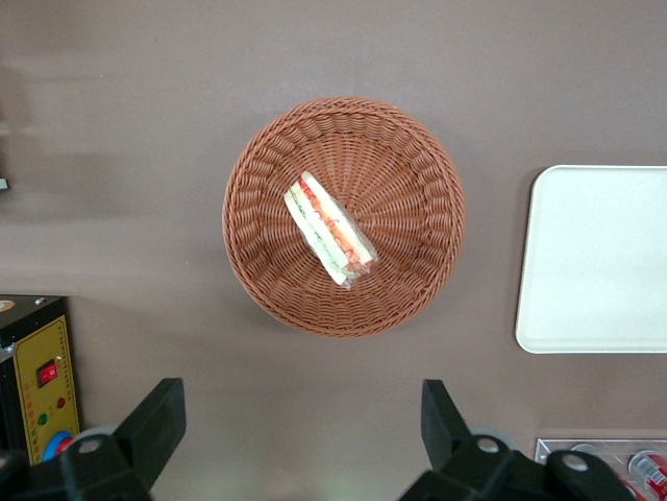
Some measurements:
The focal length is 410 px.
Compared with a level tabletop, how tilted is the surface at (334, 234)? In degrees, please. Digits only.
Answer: 39
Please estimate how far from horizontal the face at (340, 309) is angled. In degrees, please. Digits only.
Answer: 54
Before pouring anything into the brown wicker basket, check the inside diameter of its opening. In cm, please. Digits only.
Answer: 27
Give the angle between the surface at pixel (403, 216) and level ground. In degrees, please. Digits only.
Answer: 3
